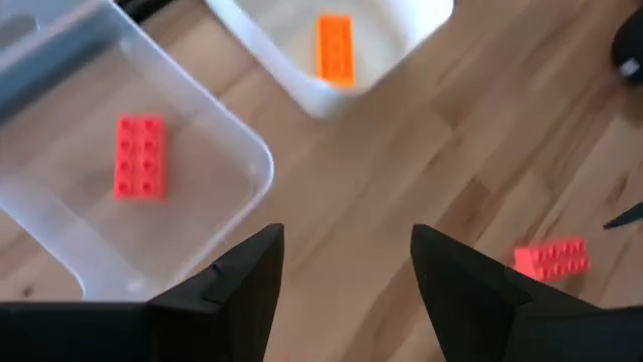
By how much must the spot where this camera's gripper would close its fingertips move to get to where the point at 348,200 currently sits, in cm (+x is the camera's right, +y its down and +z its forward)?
(1.2, -0.5, 18.2)

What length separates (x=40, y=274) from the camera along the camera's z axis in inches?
9.34

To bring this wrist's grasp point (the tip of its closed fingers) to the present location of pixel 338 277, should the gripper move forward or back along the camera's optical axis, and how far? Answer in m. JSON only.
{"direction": "forward", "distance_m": 0.168}

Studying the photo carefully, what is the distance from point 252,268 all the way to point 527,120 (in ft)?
1.224

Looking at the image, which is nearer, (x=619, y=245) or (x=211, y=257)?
(x=211, y=257)

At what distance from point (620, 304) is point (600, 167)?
144 millimetres

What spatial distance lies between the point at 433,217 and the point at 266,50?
8.23 inches

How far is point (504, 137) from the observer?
33.7 cm

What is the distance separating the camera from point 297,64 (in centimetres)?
30.3

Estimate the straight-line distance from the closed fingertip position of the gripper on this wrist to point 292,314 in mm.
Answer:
181

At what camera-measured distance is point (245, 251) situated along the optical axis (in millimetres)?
82

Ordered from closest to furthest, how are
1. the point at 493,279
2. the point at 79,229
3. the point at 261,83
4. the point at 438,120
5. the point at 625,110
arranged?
the point at 493,279, the point at 79,229, the point at 261,83, the point at 438,120, the point at 625,110

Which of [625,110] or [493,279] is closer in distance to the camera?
[493,279]

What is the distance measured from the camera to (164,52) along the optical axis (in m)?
0.283

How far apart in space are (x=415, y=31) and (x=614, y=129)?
0.882 feet

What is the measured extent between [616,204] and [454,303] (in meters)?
0.395

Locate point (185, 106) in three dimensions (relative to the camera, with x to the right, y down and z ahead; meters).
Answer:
(-0.119, -0.067, 0.279)

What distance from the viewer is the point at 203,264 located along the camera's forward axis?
0.261 meters

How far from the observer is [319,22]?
29.0 cm

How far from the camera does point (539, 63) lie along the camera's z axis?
0.364 metres

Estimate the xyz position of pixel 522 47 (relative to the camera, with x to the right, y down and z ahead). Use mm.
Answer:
(225, -154, 364)

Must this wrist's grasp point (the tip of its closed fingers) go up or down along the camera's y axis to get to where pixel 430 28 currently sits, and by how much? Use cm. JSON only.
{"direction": "up", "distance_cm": 14.1}

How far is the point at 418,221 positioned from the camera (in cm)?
30.1

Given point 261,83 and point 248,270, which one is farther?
point 261,83

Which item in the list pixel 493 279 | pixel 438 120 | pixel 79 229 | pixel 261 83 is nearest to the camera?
pixel 493 279

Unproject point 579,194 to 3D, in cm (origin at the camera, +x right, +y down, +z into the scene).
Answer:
(27.3, 1.1, 34.5)

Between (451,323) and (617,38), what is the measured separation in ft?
1.566
